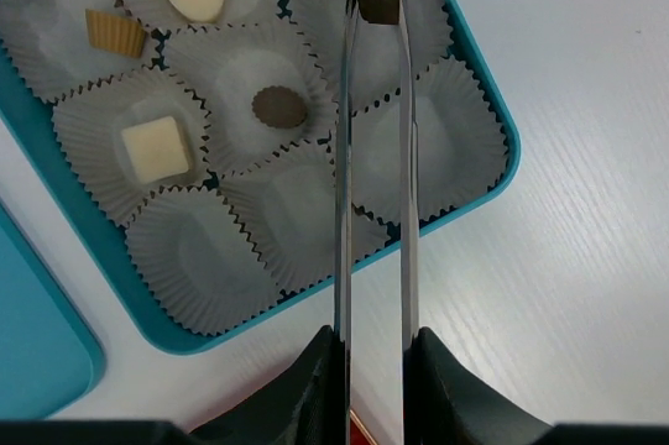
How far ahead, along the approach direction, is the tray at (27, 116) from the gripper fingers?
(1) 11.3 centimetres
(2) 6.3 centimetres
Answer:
1
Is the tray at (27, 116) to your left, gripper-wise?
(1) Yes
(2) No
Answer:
1
